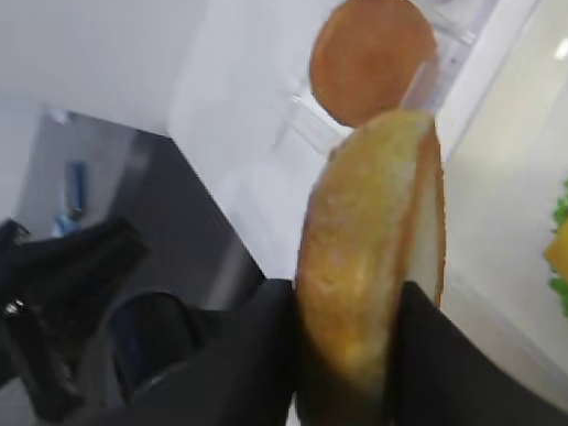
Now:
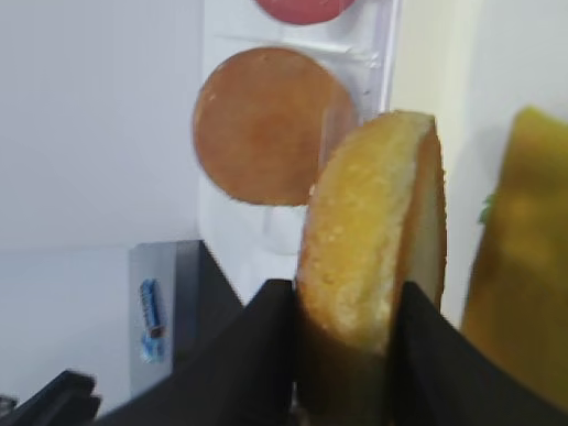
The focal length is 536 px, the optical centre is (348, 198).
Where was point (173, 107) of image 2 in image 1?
[184, 1]
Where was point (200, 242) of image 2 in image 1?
[169, 140]
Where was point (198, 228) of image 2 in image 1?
[171, 124]
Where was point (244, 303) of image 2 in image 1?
[221, 207]
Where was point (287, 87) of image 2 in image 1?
[401, 34]
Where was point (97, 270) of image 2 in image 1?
[2, 135]
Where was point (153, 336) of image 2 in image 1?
[73, 217]
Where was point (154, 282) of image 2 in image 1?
[86, 165]
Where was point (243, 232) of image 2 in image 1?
[240, 143]
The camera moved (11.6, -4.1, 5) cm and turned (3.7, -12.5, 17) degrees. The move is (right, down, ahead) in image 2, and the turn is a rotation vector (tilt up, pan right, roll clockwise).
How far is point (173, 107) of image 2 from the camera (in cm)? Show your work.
In image 1: (184, 1)
Lens distortion: small
Without the rotation = (184, 1) rotated by (-3.7, 12.5, -17) degrees = (265, 84)
Disparity in x = 265 - 173 = 92 px
Pixels from centre = 265 - 348 = -83 px
Depth = (focal length · move right - pixels from centre · move ahead) / disparity = (536 · 11.6 - (-83) · 5) / 92 = (6217.6 - (-415)) / 92 = 6632.6 / 92 = 72.1 cm
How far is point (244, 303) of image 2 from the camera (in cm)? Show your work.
In image 1: (221, 207)
Lens distortion: small
Without the rotation = (221, 207) rotated by (-3.7, 12.5, -17) degrees = (351, 260)
Disparity in x = 351 - 244 = 107 px
Pixels from centre = 351 - 348 = 3 px
Depth = (focal length · move right - pixels from centre · move ahead) / disparity = (536 · 11.6 - 3 · 5) / 107 = (6217.6 - 15) / 107 = 6202.6 / 107 = 58.0 cm
